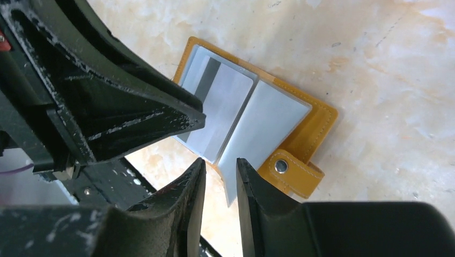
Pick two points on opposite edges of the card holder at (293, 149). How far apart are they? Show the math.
Physical span ≈ 10.3 cm
Edges: (221, 176), (272, 75)
Span in the image = sqrt((272 - 221)^2 + (176 - 75)^2) = 113 px
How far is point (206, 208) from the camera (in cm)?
24.1
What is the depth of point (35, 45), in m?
0.095
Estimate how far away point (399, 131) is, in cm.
15.7
